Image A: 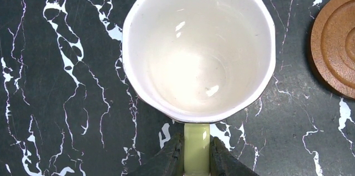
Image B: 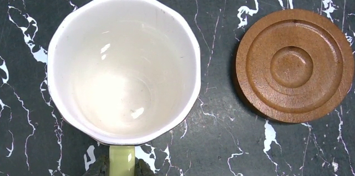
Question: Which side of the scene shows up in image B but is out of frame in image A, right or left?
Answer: right

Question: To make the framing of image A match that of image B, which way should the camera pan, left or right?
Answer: right

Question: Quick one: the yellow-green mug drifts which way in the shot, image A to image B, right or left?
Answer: left

